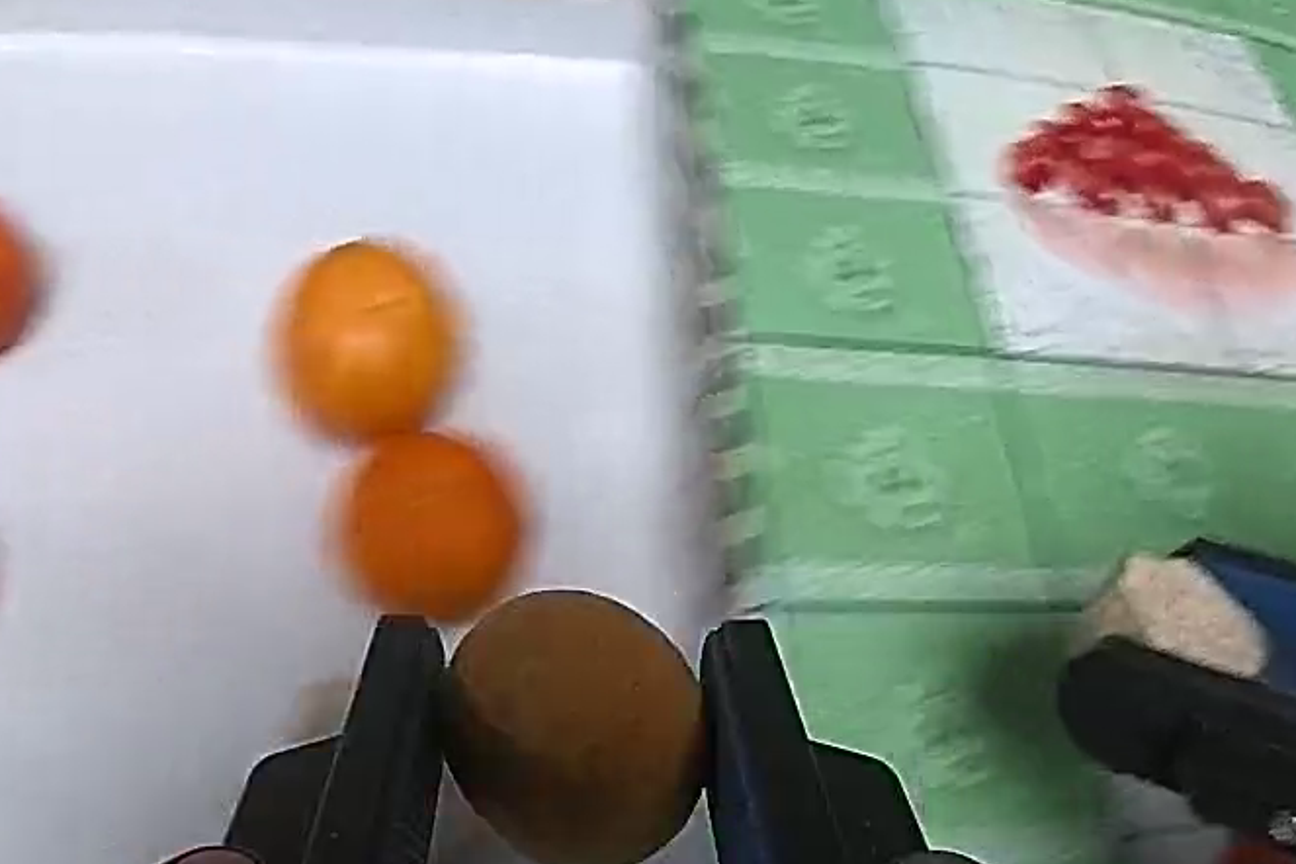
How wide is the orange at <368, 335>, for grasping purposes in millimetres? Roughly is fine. 31 millimeters
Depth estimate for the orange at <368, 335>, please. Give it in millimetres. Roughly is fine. 195 millimeters
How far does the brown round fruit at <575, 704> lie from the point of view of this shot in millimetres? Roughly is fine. 107 millimeters
